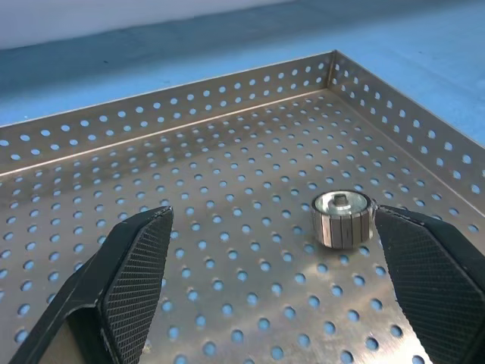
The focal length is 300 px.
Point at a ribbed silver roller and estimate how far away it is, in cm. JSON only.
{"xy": [342, 214], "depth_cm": 18.1}
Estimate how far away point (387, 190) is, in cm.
22.7
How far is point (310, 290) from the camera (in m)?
0.178
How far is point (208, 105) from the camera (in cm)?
29.2
